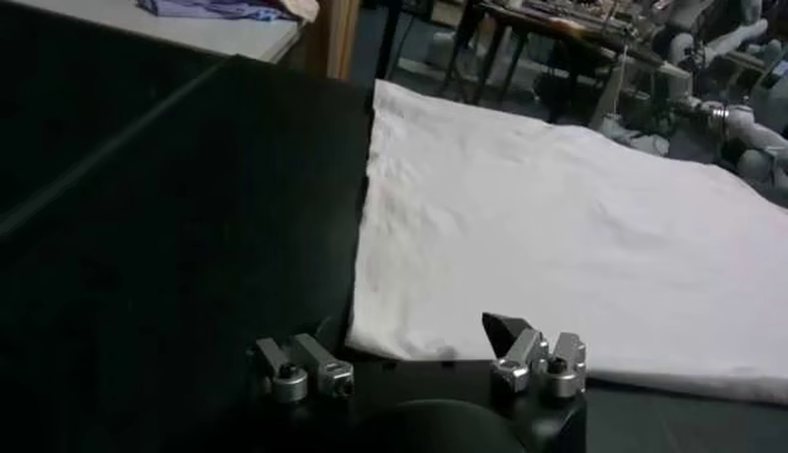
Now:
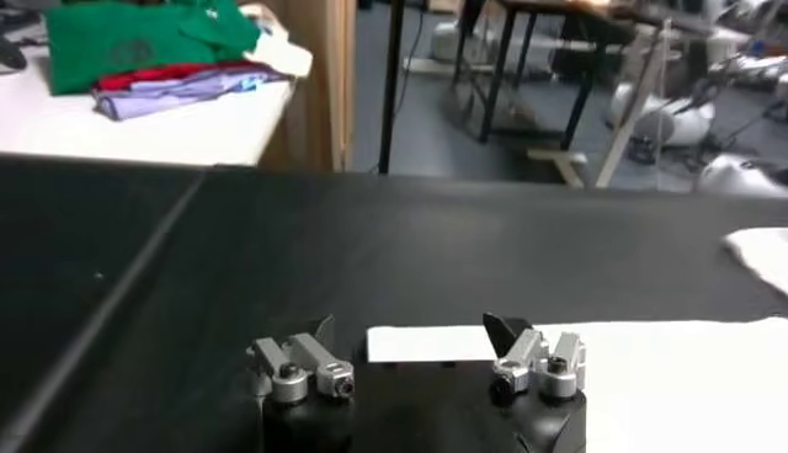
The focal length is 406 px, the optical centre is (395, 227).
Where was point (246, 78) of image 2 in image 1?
[263, 9]
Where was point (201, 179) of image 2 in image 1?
[220, 63]
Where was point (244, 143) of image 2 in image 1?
[257, 52]
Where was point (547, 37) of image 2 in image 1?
[534, 62]
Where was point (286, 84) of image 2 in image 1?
[294, 24]
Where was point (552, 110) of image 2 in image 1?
hidden
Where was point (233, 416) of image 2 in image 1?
[244, 169]
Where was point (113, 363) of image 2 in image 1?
[164, 133]
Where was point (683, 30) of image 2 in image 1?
[639, 58]
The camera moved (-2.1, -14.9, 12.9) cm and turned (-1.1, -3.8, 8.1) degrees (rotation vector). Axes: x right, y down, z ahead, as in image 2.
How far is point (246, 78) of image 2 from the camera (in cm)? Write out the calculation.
In image 1: (263, 9)
Lens distortion: small
With the camera's turn undone = (263, 9) rotated by (1.1, 3.8, -8.1) degrees = (262, 22)
Parallax in y = 22 − 78 = -56 px
Pixels from centre = 22 − 227 = -205 px
Depth = (focal length × move down − pixels from centre × move ahead) ÷ parallax = (406 × (-14.9) − (-205) × 12.9) ÷ (-56) = (-6049.4 − (-2644.5)) ÷ (-56) = -3404.9 ÷ (-56) = 60.8 cm
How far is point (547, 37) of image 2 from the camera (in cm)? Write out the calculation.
In image 1: (534, 62)
Lens distortion: small
With the camera's turn undone = (534, 62) rotated by (1.1, 3.8, -8.1) degrees = (540, 28)
Parallax in y = 28 − 37 = -9 px, too small to triangulate
Depth ≈ 361.4 cm
